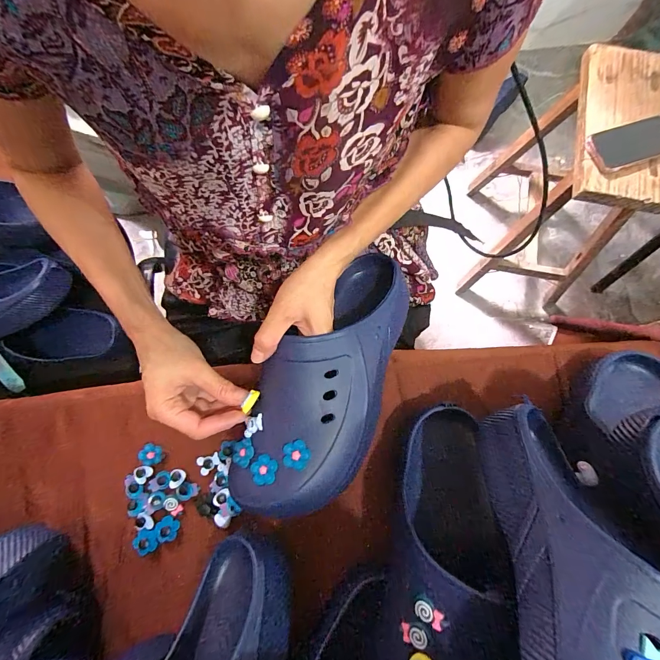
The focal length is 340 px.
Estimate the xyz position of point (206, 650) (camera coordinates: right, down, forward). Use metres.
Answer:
(-0.110, 0.286, 0.304)

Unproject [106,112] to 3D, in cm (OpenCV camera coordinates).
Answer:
(-14.1, -13.8, 21.5)

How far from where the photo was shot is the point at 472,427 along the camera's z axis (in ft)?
1.17

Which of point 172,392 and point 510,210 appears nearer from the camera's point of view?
point 172,392

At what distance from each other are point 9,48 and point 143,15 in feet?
0.24

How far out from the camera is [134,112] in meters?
0.21

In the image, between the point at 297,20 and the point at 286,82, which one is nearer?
the point at 297,20

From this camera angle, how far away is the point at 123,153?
0.25 m

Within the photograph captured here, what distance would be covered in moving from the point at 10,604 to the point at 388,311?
43.5 centimetres

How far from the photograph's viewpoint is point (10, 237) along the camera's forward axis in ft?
1.93

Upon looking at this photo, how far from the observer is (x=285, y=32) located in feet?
0.57

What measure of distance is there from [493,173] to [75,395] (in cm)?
123.6

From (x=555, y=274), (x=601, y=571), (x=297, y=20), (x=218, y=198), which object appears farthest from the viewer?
(x=555, y=274)

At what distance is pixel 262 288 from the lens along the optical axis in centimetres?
45.2

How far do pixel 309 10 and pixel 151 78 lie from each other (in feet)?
0.33

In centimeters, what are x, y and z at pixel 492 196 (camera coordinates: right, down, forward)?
(59.4, -48.8, 124.3)

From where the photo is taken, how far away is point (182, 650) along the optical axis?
304 millimetres

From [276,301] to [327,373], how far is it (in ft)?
0.26

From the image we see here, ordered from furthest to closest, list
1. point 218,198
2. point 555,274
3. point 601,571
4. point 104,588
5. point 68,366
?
point 555,274, point 68,366, point 104,588, point 218,198, point 601,571

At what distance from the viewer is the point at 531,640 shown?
7.91 inches

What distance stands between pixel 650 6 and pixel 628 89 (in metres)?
1.12

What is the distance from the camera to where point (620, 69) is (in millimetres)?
712

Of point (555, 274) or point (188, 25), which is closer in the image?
point (188, 25)
